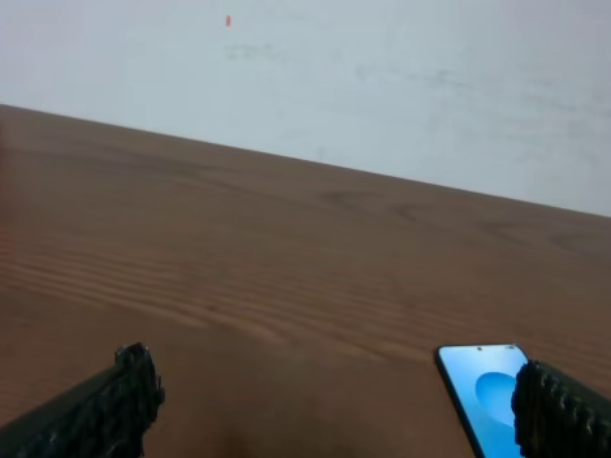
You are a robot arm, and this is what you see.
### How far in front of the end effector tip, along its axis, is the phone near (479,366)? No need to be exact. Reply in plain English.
The approach depth from the fingertips to the phone near (479,366) is about 171 millimeters.

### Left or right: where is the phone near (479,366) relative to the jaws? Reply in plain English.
To line up with the phone near (479,366), the gripper must shift right.

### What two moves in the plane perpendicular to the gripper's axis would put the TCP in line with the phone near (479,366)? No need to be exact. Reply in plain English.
In the gripper's frame, pointing the fingers straight at the phone near (479,366) calls for a shift of 108 millimeters to the right and 157 millimeters down.

